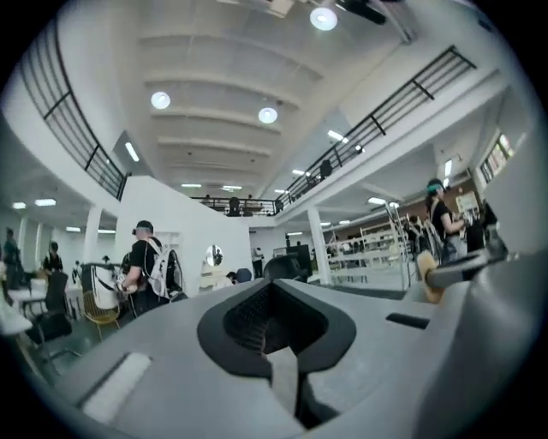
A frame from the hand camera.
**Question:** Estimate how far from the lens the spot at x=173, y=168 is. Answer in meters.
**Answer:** About 5.232 m.

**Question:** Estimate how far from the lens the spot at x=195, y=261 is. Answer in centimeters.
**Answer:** About 287.3 cm.

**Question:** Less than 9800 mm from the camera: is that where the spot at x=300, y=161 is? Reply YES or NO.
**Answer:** YES.

